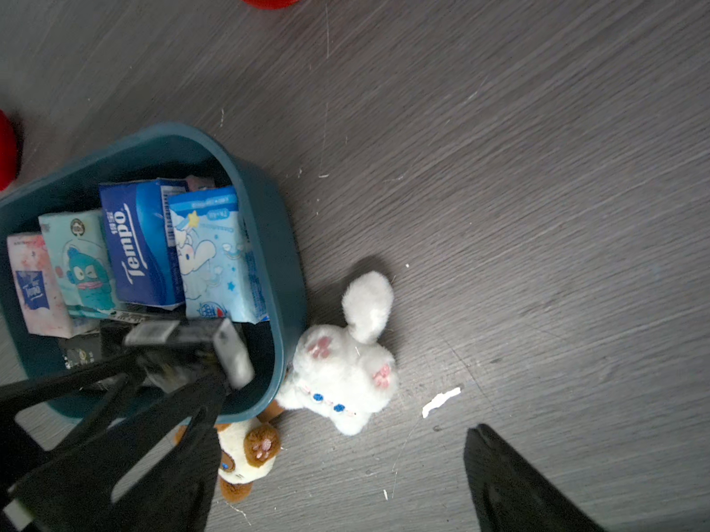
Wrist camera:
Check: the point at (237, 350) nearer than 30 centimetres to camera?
yes
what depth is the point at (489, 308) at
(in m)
Looking through the camera, the point at (489, 308) is about 0.188 metres away.
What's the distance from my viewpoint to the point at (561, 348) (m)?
Relative to the camera, the point at (561, 348) sits at a depth of 0.180 metres.
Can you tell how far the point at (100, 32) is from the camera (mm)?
The distance between the lens and the point at (100, 32) is 240 millimetres.
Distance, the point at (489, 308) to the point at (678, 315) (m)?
The direct distance between the point at (489, 308) and the point at (678, 315) works out to 0.092 metres.
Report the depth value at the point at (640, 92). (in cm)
Relative to the camera, the point at (640, 92) sits at a depth of 14.9 centimetres.
